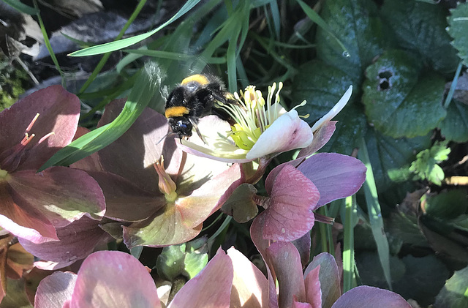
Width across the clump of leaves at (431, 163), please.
1.8 cm, roughly.
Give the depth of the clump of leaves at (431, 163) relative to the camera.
It's about 24.4 cm away.
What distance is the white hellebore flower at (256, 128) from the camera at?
20.2 cm or so.
